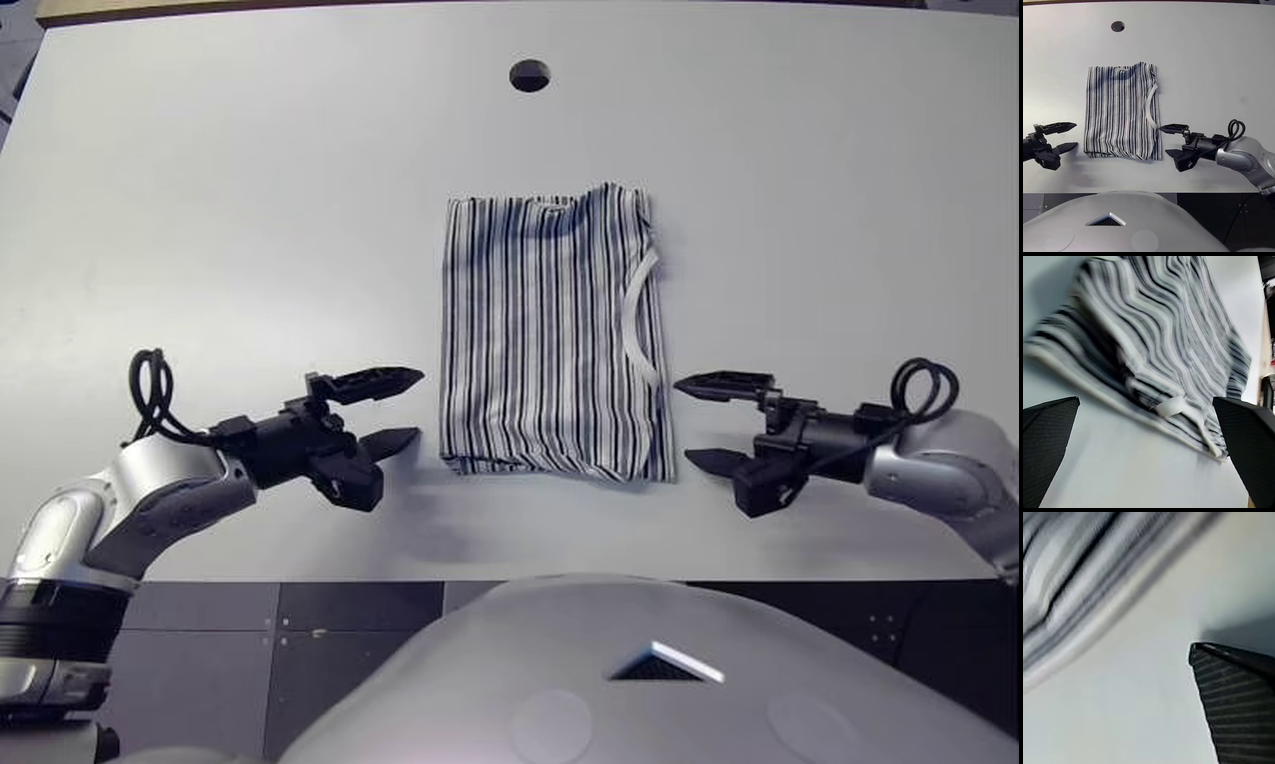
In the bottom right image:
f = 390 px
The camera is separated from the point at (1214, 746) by 8.9 cm.
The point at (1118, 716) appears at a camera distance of 11.7 cm.
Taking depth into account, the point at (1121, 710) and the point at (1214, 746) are 3.4 cm apart.
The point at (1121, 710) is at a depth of 11.6 cm.
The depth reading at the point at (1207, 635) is 10.1 cm.
